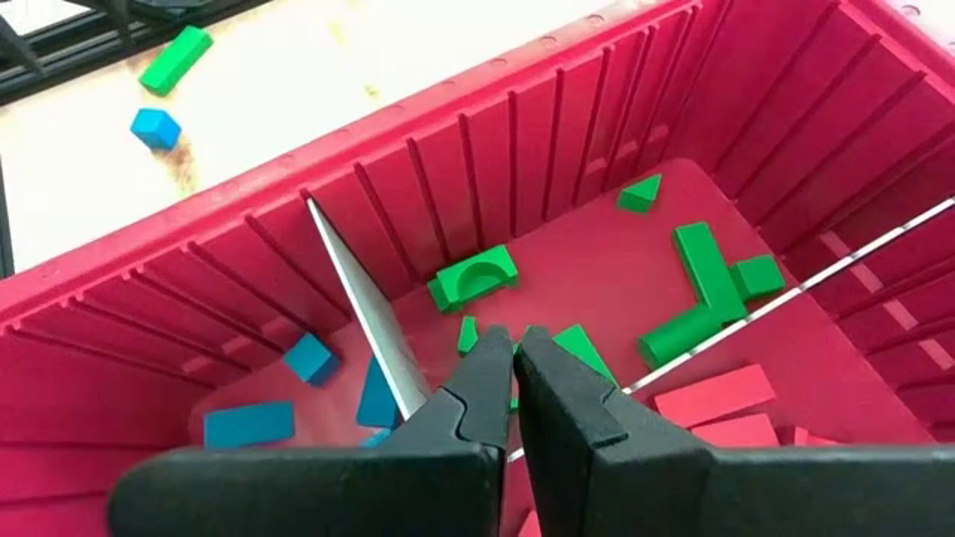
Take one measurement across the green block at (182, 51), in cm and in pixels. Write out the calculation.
Physical span ≈ 9.4 cm
Edges: (149, 89), (202, 30)
Apparent span = √((202 − 149)² + (89 − 30)²) = 79 px
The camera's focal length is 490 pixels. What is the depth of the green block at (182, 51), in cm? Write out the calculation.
Distance from the camera = focal length × physical span ÷ apparent span = 490 × 9.4 ÷ 79 = 58.3 cm
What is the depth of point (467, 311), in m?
0.43
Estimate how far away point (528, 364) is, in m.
0.09
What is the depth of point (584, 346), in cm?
38.2
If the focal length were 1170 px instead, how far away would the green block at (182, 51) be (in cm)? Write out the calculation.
Distance from the camera = focal length × physical span ÷ apparent span = 1170 × 9.4 ÷ 79 = 139.2 cm
